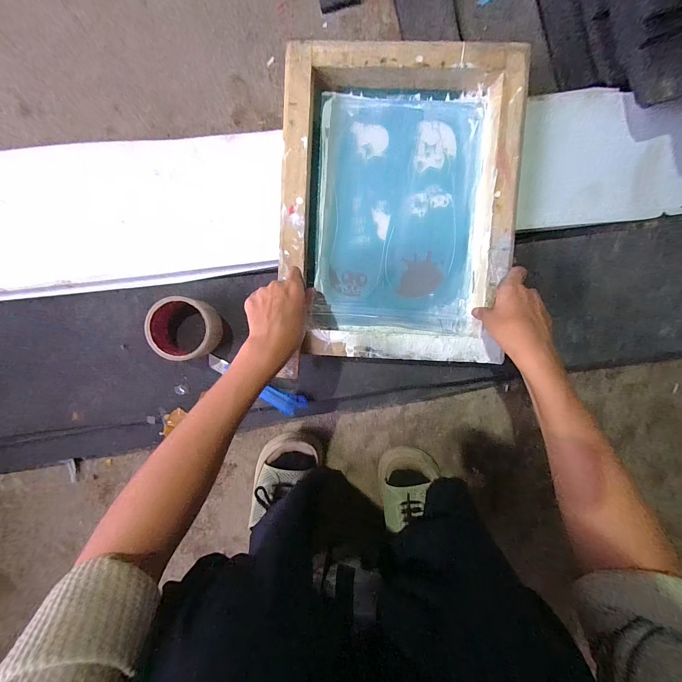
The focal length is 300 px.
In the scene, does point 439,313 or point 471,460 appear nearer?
point 439,313

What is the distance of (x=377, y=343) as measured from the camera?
1.353 feet

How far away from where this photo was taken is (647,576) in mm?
206

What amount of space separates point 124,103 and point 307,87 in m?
0.325

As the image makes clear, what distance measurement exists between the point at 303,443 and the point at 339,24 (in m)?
0.689

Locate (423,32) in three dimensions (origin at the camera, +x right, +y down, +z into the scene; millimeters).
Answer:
(127, -478, 458)

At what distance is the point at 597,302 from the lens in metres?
0.434

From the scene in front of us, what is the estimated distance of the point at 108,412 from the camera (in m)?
0.451

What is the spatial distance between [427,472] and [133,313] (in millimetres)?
525

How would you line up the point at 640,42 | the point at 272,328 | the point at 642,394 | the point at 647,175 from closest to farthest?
the point at 272,328
the point at 640,42
the point at 647,175
the point at 642,394

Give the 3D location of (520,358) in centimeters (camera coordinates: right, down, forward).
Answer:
(18.0, 1.8, 29.7)

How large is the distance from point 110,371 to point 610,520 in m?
0.608

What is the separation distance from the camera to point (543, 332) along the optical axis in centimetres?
29.6

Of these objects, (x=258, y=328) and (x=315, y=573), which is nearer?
(x=258, y=328)

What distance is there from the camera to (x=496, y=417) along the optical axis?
1.676 ft

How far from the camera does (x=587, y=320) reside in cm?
43.7

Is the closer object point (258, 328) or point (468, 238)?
point (258, 328)

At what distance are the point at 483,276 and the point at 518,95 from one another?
0.232m

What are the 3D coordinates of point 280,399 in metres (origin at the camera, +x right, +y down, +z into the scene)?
(-0.090, 0.088, 0.441)

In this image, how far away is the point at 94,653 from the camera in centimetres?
16.2

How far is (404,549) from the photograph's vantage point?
20.15 inches

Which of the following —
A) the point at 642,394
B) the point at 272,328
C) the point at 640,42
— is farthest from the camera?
the point at 642,394

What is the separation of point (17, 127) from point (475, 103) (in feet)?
2.346
